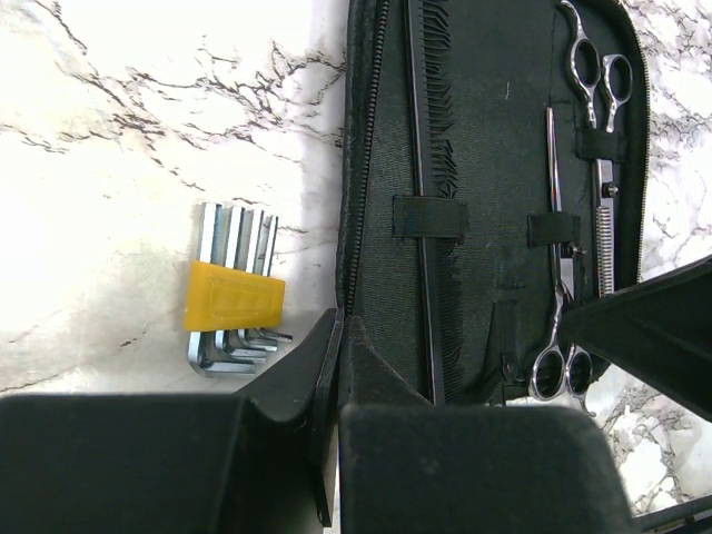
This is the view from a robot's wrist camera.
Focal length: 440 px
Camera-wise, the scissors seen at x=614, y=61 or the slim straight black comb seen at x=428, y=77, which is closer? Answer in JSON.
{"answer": "slim straight black comb"}

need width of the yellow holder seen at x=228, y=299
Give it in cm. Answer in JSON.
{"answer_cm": 1.9}

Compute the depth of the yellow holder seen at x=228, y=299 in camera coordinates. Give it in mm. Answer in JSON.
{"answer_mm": 146}

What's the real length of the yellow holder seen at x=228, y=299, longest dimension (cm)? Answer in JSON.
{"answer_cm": 3.3}

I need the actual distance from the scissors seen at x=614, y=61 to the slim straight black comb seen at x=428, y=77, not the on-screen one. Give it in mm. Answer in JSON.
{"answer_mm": 127}

